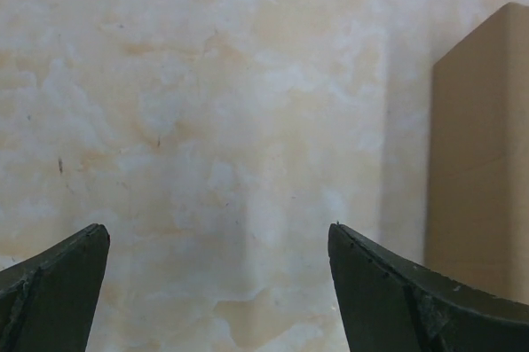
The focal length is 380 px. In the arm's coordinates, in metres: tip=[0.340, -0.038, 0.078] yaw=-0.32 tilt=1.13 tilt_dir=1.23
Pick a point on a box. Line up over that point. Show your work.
Box: pixel (507, 183)
Going straight down, the gripper lands at: (213, 249)
Error right in the picture ≈ 0.126 m
Error up in the picture ≈ 0.024 m
Picture right, in the arm's axes = (cos(yaw), sin(yaw)) = (cos(-0.32), sin(-0.32)) = (0.949, -0.315)
Picture up, in the arm's axes = (-sin(yaw), cos(yaw)) = (0.315, 0.949)
Move = error right × picture right + error up × picture up = 0.126 × (0.949, -0.315) + 0.024 × (0.315, 0.949) = (0.127, -0.017) m
Target = tip + move = (0.340, -0.038) + (0.127, -0.017) = (0.467, -0.055) m
Length of the move = √(0.127² + (-0.017)²) = 0.128 m
Lined up before moving (within 0.02 m)? 0.128 ≥ 0.02, so no
